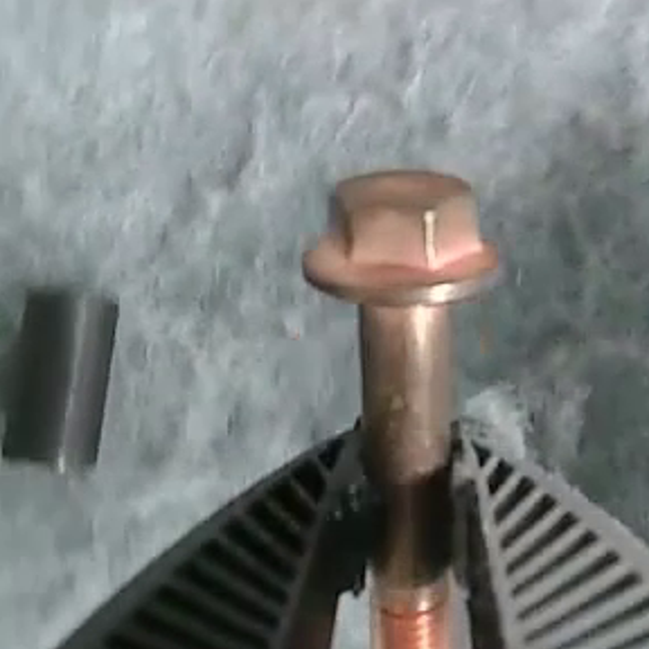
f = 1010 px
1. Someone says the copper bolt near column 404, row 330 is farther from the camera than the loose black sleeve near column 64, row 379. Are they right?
No
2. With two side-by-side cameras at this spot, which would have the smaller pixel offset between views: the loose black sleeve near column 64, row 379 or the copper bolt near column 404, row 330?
The loose black sleeve
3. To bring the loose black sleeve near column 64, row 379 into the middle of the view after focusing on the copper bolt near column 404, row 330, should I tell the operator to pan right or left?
Left
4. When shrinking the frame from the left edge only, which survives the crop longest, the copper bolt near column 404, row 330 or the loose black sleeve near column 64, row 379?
The copper bolt
